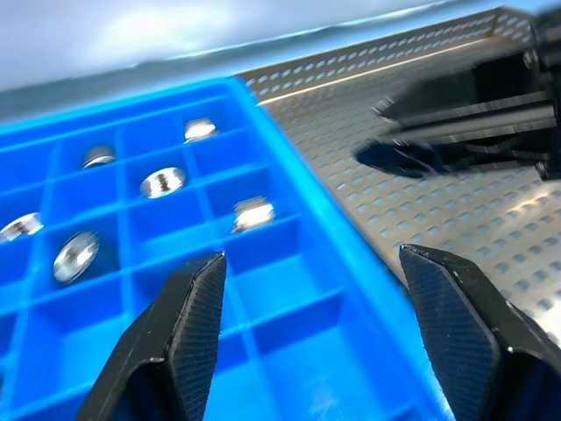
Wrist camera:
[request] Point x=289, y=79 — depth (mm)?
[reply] 530 mm, roughly.
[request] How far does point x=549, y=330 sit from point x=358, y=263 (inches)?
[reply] It's about 7.2 in.
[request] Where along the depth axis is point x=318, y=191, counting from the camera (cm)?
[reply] I'd say 19.7 cm.
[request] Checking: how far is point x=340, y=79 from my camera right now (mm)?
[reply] About 554 mm.
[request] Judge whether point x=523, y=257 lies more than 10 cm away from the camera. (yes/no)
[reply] Yes.
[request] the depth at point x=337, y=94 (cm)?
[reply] 52.0 cm from the camera.
